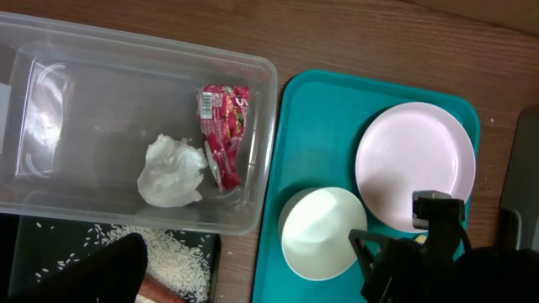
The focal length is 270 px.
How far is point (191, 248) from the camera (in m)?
0.372
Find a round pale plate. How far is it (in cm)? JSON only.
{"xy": [416, 156], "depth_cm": 41.2}
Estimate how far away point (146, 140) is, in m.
0.368
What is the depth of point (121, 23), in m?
0.369
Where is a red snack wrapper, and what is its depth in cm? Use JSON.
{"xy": [223, 100], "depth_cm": 35.6}
